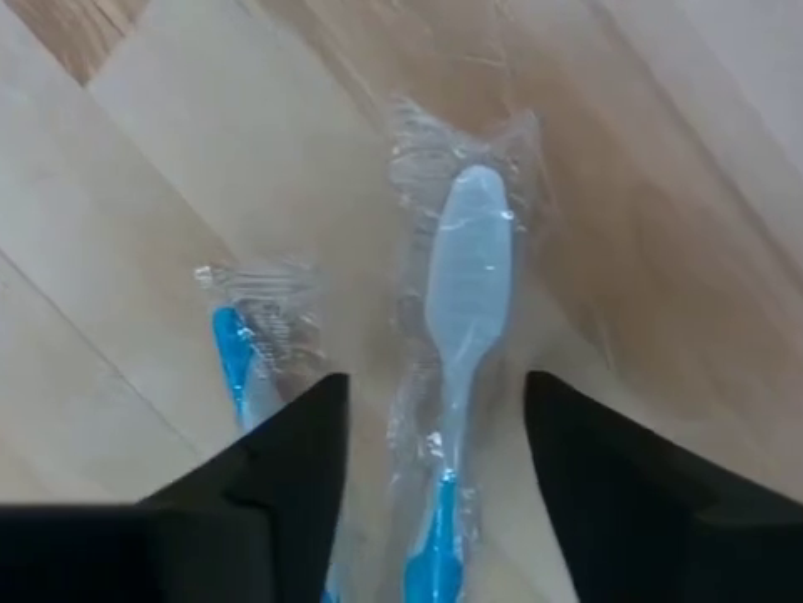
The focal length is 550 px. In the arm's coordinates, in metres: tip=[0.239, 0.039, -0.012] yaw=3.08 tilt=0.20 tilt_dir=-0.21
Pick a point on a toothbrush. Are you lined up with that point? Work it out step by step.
Toothbrush: at (470, 275)
Going straight down, the gripper lands at: (438, 395)
Offset right in the picture ≈ 0.005 m
Offset up in the picture ≈ 0.026 m
Picture right, in the arm's axes = (cos(yaw), sin(yaw)) = (cos(3.08), sin(3.08)) = (-0.998, 0.062)
Picture up, in the arm's axes = (-sin(yaw), cos(yaw)) = (-0.062, -0.998)
Move = offset right × picture right + offset up × picture up = 0.005 × (-0.998, 0.062) + 0.026 × (-0.062, -0.998) = (-0.007, -0.026) m
New position = tip + move = (0.239, 0.039) + (-0.007, -0.026) = (0.232, 0.013) m
Length of the move = √((-0.007)² + (-0.026)²) = 0.027 m
Lined up (within 0.02 m)? 0.027 ≥ 0.02, so no
